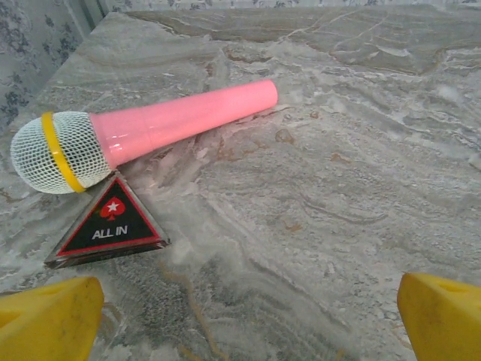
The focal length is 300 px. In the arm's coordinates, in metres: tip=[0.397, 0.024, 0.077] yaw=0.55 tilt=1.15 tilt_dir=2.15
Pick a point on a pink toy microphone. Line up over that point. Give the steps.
Pink toy microphone: pixel (64, 152)
Going straight down, the gripper lands at: (254, 337)
Error right in the image ≈ -0.106 m
Error up in the image ≈ 0.086 m
Image right, in the arm's axes = (cos(yaw), sin(yaw)) = (cos(0.55), sin(0.55)) = (0.853, 0.523)
Image up, in the arm's axes = (-sin(yaw), cos(yaw)) = (-0.523, 0.853)
Move = error right · image right + error up · image up = -0.106 · (0.853, 0.523) + 0.086 · (-0.523, 0.853) = (-0.135, 0.018) m
Target = tip + move = (0.397, 0.024) + (-0.135, 0.018) = (0.262, 0.042) m
Distance to move = √((-0.135)² + 0.018²) = 0.136 m
Already lined up (within 0.02 m)? 0.136 ≥ 0.02, so no
